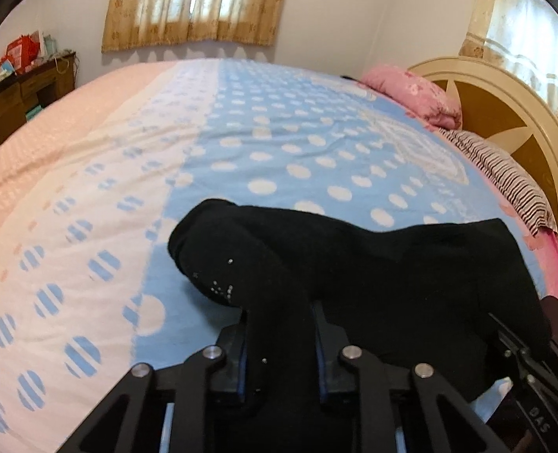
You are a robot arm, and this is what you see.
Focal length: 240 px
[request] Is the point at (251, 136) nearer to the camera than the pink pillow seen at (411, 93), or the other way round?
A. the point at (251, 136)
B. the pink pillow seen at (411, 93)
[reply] A
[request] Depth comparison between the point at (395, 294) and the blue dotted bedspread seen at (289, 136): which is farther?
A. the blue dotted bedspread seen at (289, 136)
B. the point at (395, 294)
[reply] A
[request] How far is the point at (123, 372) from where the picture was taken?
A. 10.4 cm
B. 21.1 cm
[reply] A
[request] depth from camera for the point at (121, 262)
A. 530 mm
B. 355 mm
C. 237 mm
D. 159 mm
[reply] D
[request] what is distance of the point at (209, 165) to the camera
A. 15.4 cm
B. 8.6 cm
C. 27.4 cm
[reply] C
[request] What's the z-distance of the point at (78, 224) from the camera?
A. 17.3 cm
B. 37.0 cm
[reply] A
